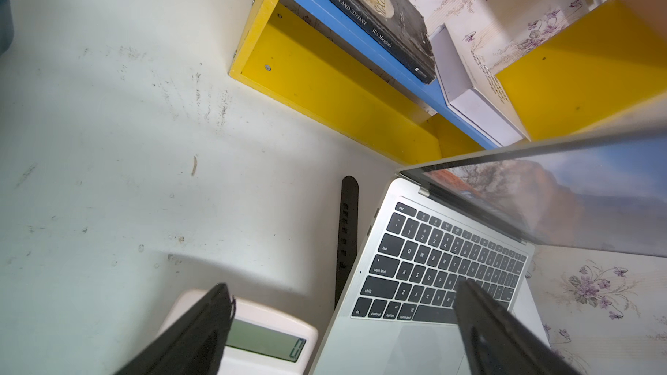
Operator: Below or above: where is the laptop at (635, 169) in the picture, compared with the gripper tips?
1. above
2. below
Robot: 1
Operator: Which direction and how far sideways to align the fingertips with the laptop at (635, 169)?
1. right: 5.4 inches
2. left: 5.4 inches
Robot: 1
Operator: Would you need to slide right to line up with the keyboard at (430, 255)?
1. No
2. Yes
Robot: 2
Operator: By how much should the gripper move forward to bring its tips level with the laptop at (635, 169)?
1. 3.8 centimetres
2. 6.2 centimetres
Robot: 1
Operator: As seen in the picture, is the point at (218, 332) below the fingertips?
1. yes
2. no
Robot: 1
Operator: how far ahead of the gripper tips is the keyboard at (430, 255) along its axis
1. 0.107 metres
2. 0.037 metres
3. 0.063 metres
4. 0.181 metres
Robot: 1
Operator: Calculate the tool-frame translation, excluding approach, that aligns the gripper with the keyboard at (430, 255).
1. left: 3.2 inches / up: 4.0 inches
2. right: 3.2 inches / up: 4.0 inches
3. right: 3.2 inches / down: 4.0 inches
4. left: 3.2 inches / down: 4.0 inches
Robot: 3
